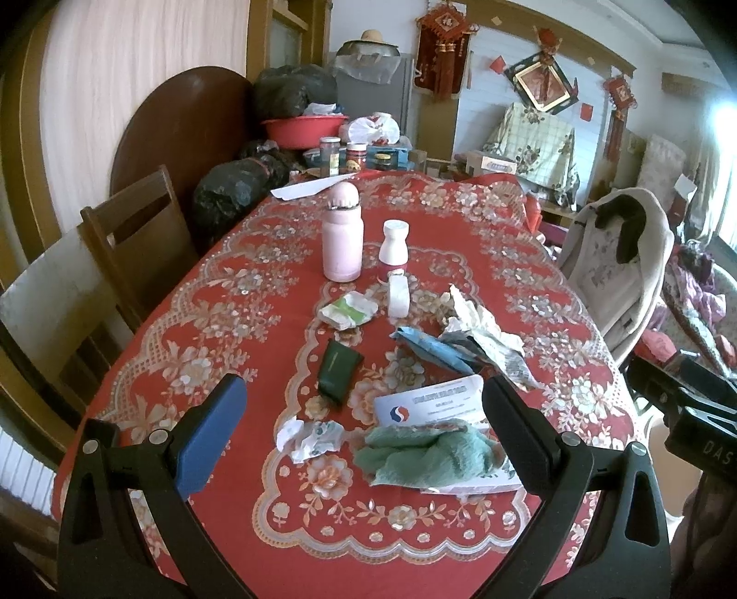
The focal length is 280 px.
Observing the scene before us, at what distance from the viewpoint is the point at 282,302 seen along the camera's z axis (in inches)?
17.43

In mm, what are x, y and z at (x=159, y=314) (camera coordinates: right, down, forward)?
(-360, 23, 401)

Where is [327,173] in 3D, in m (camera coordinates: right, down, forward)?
(-0.129, -0.443, 0.906)

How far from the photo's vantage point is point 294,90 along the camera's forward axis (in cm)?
101.7

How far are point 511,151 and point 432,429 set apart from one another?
9.599ft

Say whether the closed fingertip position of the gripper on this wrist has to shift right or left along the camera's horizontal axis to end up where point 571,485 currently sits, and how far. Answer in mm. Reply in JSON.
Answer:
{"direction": "right", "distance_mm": 53}

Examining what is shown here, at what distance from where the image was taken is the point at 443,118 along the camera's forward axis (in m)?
2.249

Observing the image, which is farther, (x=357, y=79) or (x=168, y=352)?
(x=357, y=79)

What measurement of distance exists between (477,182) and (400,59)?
139.3cm

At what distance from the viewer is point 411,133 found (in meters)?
2.398

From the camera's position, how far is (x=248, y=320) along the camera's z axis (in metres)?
0.408

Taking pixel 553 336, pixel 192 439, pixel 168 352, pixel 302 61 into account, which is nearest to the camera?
pixel 192 439

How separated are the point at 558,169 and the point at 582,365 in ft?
9.561

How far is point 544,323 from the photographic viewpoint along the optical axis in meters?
0.432

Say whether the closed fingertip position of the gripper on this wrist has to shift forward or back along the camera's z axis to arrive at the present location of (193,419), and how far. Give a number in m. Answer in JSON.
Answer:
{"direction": "back", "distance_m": 0.057}

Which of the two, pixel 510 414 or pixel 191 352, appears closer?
pixel 510 414

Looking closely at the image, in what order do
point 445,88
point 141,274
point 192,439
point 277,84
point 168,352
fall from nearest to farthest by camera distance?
point 192,439 < point 168,352 < point 141,274 < point 277,84 < point 445,88

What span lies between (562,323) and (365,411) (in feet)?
1.303

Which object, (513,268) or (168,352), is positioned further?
(513,268)

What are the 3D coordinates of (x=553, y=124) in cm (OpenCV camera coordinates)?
(190.1, -178.1, 195.8)

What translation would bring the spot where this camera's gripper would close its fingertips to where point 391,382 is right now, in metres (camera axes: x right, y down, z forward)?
(0.033, 0.065, 0.206)

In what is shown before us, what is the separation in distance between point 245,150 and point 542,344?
1483mm

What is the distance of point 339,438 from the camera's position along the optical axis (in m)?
0.251

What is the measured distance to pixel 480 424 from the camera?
0.263m

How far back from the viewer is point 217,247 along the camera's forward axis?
0.586 meters

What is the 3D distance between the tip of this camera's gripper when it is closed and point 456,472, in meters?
0.130

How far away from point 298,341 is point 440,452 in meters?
0.250
